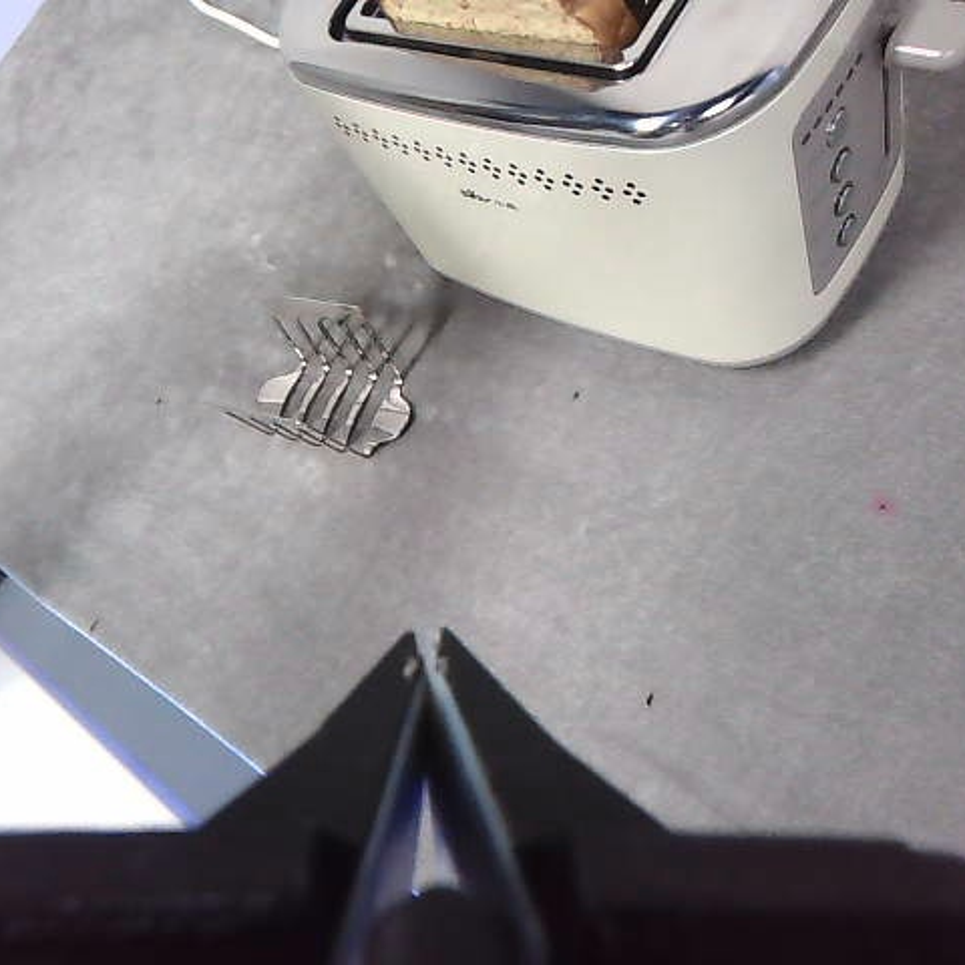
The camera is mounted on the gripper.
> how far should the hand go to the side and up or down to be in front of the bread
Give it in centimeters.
4.9cm right, 10.0cm up.
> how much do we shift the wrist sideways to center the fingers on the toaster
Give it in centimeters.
9.2cm right.
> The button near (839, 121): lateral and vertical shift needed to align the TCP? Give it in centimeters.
14.9cm right, 7.4cm up.
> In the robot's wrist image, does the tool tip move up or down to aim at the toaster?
Up.
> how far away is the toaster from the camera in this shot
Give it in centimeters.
32.6cm.
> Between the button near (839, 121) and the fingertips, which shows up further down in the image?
The fingertips.
